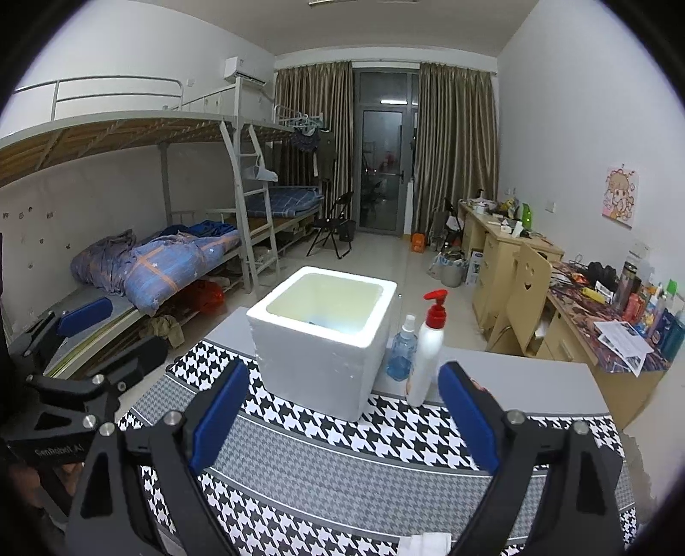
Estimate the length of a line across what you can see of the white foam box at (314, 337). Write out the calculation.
Physical span ≈ 23.3 cm
Endpoints: (292, 402), (337, 271)
Apparent span = sqrt((337 - 292)^2 + (402 - 271)^2) = 139 px
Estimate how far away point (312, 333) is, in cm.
30.8
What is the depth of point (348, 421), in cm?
36.8
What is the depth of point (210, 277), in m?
2.123
